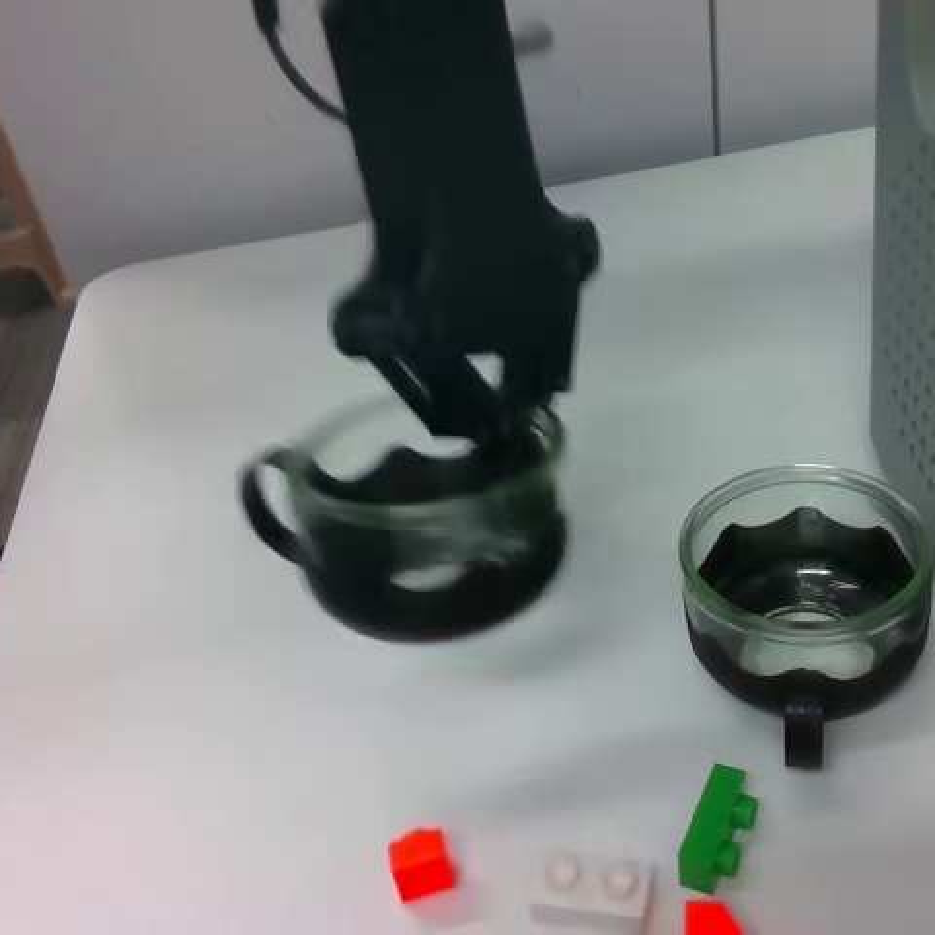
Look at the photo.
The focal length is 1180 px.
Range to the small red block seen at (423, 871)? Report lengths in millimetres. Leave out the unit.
321
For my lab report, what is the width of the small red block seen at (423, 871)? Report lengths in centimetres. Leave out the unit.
1.5
